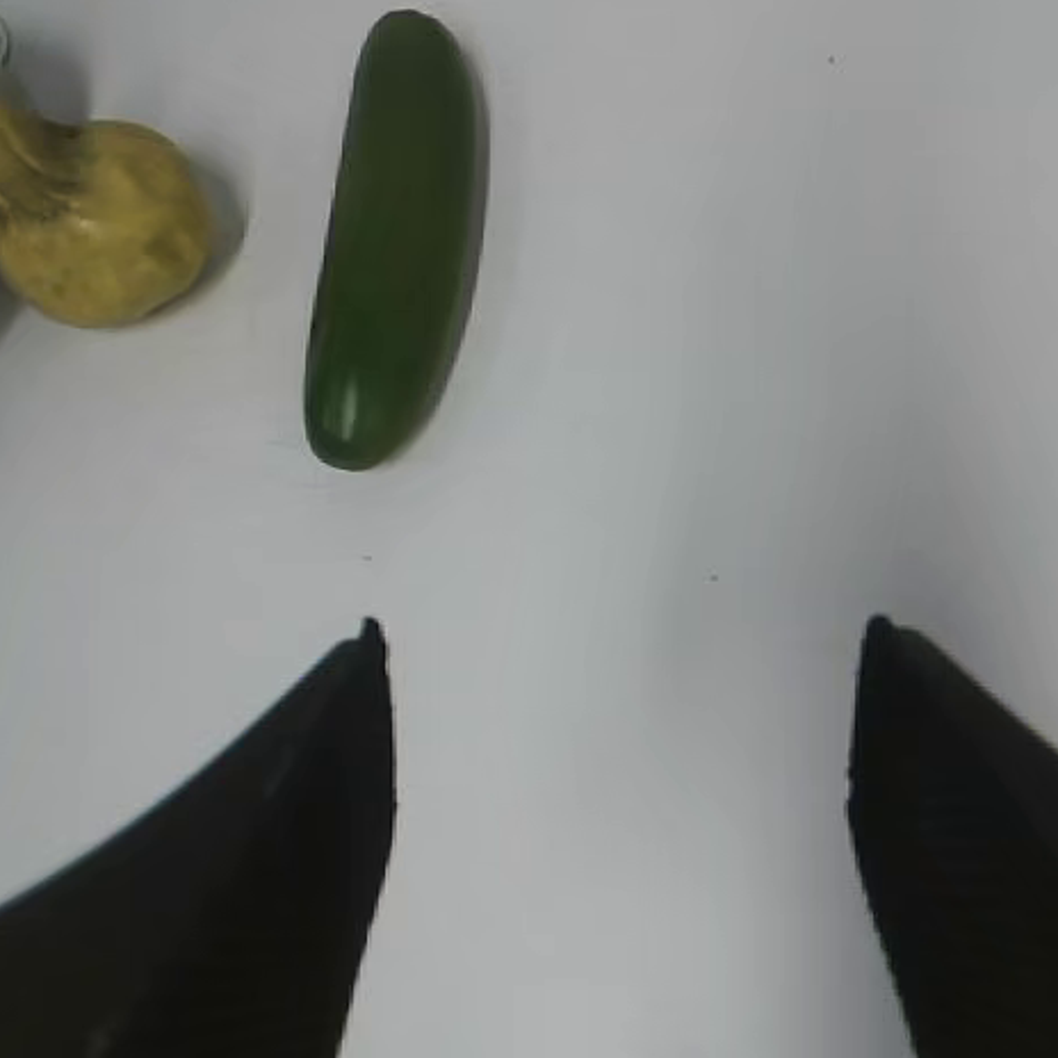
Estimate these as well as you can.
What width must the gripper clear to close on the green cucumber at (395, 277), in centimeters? approximately 5.0 centimeters
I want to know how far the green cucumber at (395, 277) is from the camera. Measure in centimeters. approximately 37.2 centimeters
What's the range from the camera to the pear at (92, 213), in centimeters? approximately 36.3 centimeters
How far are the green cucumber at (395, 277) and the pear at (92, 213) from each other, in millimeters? approximately 97 millimeters
